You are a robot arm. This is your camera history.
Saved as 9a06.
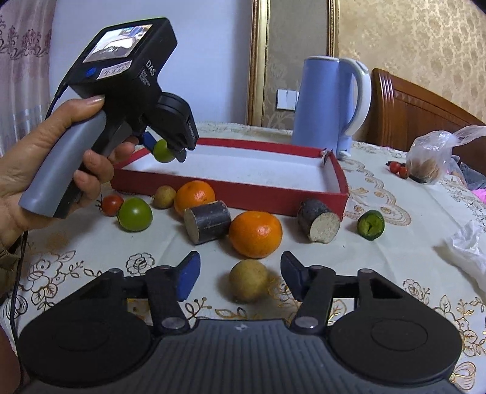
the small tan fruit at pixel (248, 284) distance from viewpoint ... 14 cm
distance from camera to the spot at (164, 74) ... 95 cm
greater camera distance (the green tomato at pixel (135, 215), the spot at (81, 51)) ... the spot at (81, 51)
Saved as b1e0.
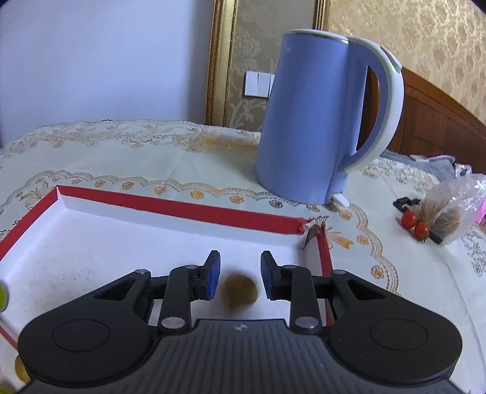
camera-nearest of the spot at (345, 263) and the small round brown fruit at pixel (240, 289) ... the small round brown fruit at pixel (240, 289)
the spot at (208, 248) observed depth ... 22 cm
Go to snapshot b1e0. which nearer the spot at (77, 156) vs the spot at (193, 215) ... the spot at (193, 215)
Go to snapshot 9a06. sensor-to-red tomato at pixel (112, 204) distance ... 23 cm
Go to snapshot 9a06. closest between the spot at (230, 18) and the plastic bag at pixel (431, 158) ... the plastic bag at pixel (431, 158)
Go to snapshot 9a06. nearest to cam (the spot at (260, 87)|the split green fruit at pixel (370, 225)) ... the split green fruit at pixel (370, 225)
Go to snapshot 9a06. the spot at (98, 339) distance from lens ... 4 cm
